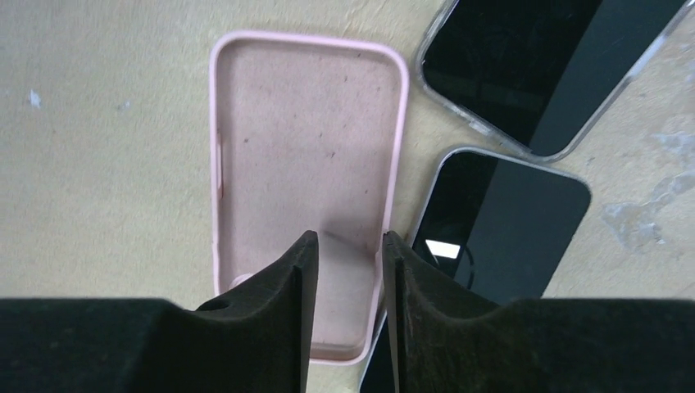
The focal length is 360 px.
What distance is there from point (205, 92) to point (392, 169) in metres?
0.084

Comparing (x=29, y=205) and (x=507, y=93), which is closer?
(x=507, y=93)

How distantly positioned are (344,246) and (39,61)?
14.7 centimetres

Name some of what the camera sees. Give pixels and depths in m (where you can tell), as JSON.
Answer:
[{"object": "empty pink phone case", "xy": [303, 155], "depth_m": 0.154}, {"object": "clear case", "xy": [533, 65]}, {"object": "bare black phone", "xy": [508, 221], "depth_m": 0.156}]

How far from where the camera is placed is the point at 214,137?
0.484 feet

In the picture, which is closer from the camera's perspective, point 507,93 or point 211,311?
point 211,311

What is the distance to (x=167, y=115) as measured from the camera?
0.148 m

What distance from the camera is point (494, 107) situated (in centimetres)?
13.8

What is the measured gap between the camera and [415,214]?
6.41 inches

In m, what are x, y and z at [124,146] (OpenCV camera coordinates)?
(-0.100, -0.024, 0.153)

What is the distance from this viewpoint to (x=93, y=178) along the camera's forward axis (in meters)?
0.158

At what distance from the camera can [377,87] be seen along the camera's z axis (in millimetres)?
144

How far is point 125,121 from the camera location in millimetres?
150

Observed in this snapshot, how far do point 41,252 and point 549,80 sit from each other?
0.792 feet

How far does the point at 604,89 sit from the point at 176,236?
0.631 feet

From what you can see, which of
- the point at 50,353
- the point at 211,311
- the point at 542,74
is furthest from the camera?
the point at 542,74

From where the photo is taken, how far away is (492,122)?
14.0cm

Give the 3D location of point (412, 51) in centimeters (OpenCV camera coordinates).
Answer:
(2.3, -5.9, 13.9)
